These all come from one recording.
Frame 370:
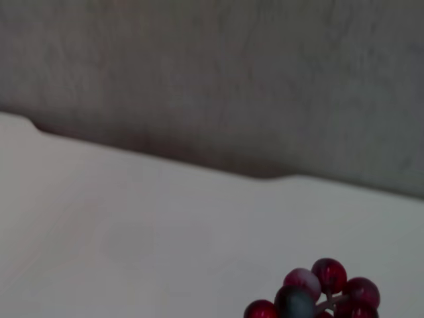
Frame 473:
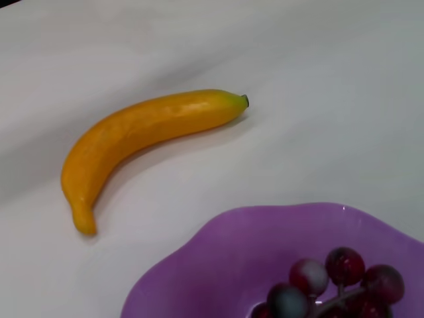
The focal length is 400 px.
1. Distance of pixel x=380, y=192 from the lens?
33.5 cm
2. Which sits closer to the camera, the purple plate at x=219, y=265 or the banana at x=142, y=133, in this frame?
the purple plate
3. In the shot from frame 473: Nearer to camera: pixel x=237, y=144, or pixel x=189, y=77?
pixel x=237, y=144
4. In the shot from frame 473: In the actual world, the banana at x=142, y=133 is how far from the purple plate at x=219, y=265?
14.8 cm
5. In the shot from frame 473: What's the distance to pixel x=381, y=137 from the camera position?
37.1 cm
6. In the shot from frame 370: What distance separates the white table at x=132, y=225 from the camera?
44.6 cm
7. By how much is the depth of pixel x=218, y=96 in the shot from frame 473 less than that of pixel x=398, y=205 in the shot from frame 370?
13.0 cm
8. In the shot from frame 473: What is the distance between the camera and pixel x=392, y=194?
33.4 cm
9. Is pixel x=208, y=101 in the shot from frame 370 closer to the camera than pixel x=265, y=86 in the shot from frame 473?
no
